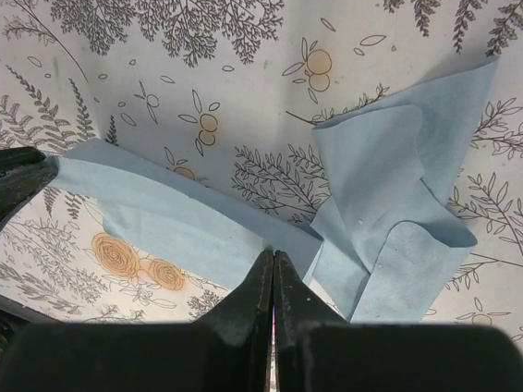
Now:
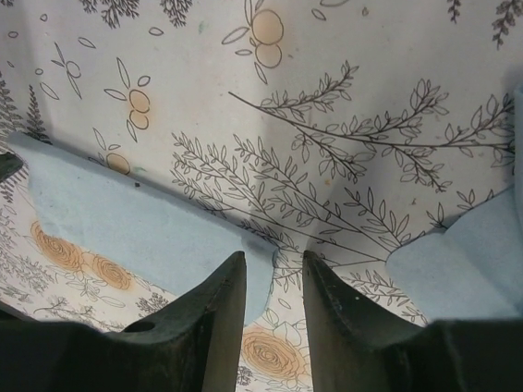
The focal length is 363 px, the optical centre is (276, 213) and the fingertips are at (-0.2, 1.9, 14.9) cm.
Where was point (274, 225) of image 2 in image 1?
[320, 216]
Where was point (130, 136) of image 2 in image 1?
[198, 151]
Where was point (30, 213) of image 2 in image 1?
[93, 227]
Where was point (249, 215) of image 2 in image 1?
[299, 210]
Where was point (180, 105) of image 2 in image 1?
[244, 124]
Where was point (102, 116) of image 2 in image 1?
[173, 137]
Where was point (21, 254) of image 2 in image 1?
[78, 267]
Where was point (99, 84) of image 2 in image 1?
[174, 111]
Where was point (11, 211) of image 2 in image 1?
[75, 226]
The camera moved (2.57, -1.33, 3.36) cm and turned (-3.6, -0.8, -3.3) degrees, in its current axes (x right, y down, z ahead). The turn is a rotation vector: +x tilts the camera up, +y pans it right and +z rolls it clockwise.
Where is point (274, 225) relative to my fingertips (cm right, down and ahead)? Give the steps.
Same point in image 1: (320, 216)
Lens distortion: small
Without the rotation = (320, 216) rotated by (3.6, 0.8, 3.3) degrees = (326, 196)
Parallax in x = 326 - 274 = 52 px
Pixels from centre = 326 - 276 = 50 px
Depth = (focal length · move right - pixels from centre · move ahead) / parallax = (363 · 2.57 - 50 · 3.36) / 52 = (932.91 - 168) / 52 = 764.91 / 52 = 14.7 cm
Right of the camera = (x - centre x) · depth / focal length = (274 - 276) · 14.7 / 363 = -0.1 cm
Down from the camera = (y - centre y) · depth / focal length = (225 - 213) · 14.7 / 363 = 0.5 cm
Offset = (right, down, depth) - fingertips = (-0.1, 0.5, 14.7) - (-0.2, 1.9, 14.9) = (0.1, -1.4, -0.2) cm
Between the fingers? maybe
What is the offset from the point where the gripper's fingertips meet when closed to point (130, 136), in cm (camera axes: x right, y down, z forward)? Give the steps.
Same point in image 1: (198, 151)
Lens distortion: small
Without the rotation = (198, 151) rotated by (3.6, 0.8, 3.3) degrees = (207, 123)
Parallax in x = 207 - 130 = 77 px
Pixels from centre = 207 - 276 = -69 px
Depth = (focal length · move right - pixels from centre · move ahead) / parallax = (363 · 2.57 - (-69) · 3.36) / 77 = (932.91 - (-231.84)) / 77 = 1164.75 / 77 = 15.1 cm
Right of the camera = (x - centre x) · depth / focal length = (130 - 276) · 15.1 / 363 = -6.1 cm
Down from the camera = (y - centre y) · depth / focal length = (136 - 213) · 15.1 / 363 = -3.2 cm
Offset = (right, down, depth) - fingertips = (-6.1, -3.2, 15.1) - (-0.2, 1.9, 14.9) = (-5.9, -5.1, 0.2) cm
Between the fingers? no
